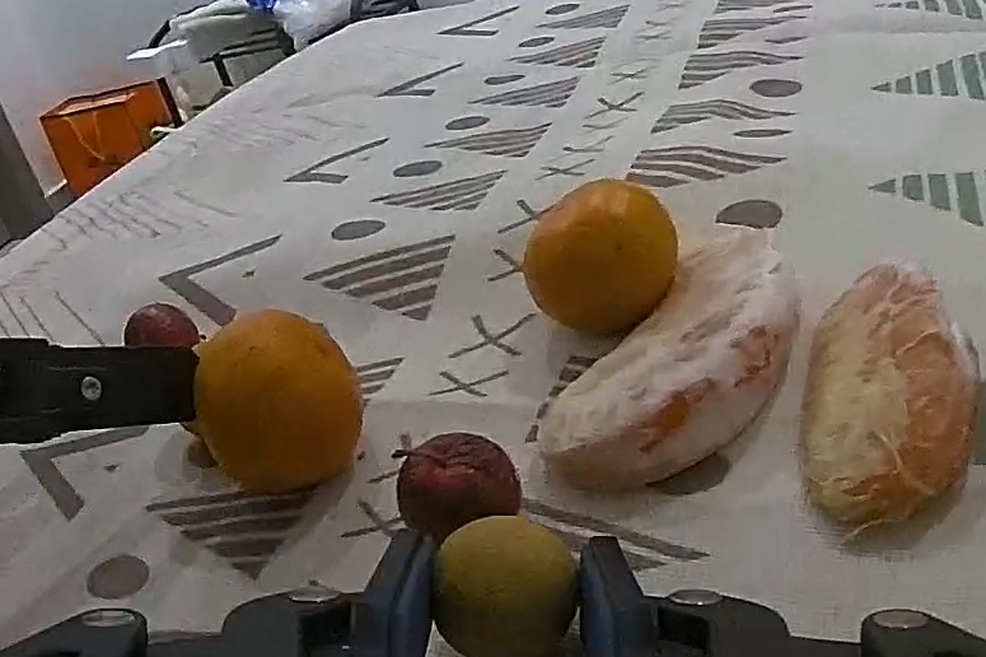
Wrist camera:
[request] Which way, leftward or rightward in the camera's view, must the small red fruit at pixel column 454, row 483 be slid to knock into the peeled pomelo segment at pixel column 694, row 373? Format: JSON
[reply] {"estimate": "rightward"}
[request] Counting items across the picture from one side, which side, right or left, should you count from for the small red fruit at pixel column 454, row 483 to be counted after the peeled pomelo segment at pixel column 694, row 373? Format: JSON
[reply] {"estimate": "right"}
